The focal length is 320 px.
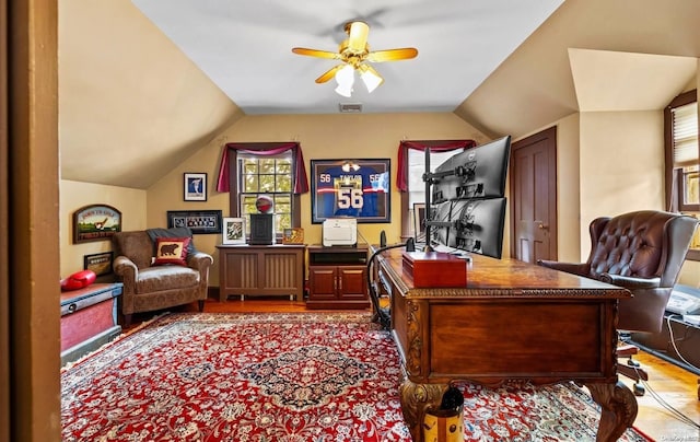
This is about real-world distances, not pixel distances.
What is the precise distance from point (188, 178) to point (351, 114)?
7.86ft

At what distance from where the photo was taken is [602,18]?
7.00 feet

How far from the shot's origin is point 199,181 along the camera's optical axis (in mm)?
4418

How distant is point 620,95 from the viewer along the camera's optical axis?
272 cm

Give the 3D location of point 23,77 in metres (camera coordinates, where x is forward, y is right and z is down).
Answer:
(0.39, -0.39, -0.17)

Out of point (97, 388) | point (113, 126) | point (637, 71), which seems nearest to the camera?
point (97, 388)

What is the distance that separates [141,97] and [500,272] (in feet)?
10.7

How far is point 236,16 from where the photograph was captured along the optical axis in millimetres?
2289

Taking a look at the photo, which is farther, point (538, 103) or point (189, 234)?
point (189, 234)

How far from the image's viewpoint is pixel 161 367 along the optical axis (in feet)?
7.52

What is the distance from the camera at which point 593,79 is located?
2650 millimetres

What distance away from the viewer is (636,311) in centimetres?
182

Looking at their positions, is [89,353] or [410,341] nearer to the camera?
[410,341]

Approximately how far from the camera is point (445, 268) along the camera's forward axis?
1128 millimetres

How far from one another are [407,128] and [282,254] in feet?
7.81

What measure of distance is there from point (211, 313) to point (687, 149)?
4.64 meters

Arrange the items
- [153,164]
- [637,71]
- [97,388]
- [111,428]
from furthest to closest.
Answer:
[153,164], [637,71], [97,388], [111,428]

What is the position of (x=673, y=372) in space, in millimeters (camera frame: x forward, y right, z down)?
(2164, 2172, 1018)

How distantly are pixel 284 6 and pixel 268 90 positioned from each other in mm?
1498

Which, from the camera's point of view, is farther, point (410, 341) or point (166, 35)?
point (166, 35)

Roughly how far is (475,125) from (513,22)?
2.01 m

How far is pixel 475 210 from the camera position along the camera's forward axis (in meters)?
1.28

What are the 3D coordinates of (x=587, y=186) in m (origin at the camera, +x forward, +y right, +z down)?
(2.93, 2.16, -0.31)
